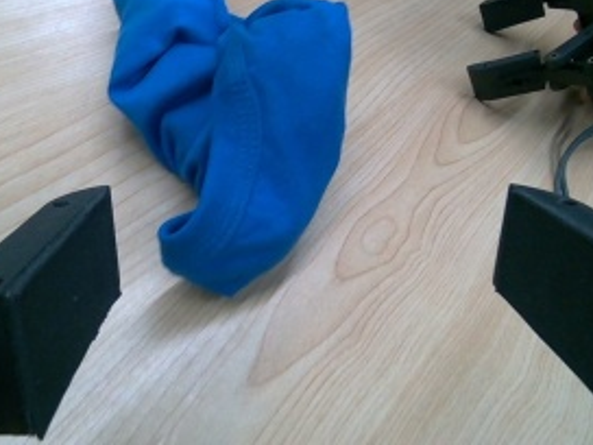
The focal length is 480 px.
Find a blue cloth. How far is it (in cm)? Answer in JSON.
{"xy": [230, 81], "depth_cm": 15.9}
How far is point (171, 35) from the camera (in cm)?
19.0
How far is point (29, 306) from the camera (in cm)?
6.4
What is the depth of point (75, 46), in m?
0.24
